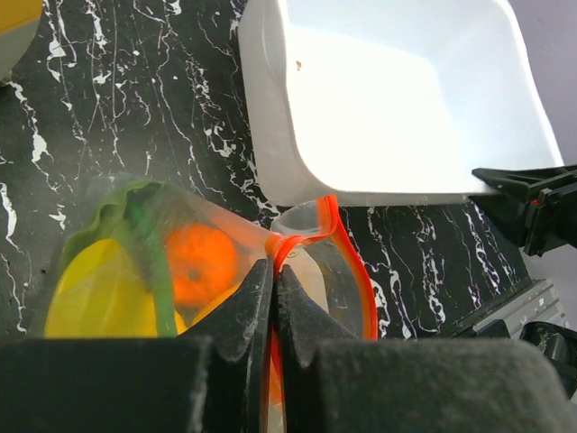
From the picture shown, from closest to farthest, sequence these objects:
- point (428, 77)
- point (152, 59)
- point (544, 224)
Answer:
point (544, 224), point (152, 59), point (428, 77)

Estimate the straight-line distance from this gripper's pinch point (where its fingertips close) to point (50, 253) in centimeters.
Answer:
28.1

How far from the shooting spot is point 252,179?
18.46 inches

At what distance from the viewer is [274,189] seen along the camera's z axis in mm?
440

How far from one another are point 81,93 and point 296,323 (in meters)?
0.400

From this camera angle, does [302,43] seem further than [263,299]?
Yes

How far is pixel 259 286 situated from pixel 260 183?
359 millimetres

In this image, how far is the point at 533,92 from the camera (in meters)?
0.560

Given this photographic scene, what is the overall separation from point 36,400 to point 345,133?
55.7cm

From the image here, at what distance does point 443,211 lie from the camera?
641mm

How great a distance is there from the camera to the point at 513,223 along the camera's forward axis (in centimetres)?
41.9

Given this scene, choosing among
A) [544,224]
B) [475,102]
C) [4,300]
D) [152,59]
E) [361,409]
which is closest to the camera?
[361,409]

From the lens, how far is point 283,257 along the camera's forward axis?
0.467 feet

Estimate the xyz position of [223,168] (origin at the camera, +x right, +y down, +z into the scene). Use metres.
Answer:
(-0.076, -0.056, 0.452)

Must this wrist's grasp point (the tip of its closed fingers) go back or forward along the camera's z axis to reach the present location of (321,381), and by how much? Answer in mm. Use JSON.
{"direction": "back", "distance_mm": 116}

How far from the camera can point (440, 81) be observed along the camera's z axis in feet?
2.161

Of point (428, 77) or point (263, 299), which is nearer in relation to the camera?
point (263, 299)

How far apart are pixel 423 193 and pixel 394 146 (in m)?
0.209

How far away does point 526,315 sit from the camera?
0.681 m

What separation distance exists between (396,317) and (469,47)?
43.8 centimetres

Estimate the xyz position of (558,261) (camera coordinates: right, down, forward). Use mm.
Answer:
(498, 82, 723)

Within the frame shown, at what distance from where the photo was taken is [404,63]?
2.105ft

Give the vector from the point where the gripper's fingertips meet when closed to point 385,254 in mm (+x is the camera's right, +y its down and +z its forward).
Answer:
(141, 34, 401)

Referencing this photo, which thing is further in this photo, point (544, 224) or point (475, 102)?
point (475, 102)

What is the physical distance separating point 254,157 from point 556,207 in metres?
0.320

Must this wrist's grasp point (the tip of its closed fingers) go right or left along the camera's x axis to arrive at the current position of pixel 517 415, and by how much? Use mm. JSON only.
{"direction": "right", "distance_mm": 23}

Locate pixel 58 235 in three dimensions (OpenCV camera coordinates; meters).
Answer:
(-0.209, 0.018, 0.346)
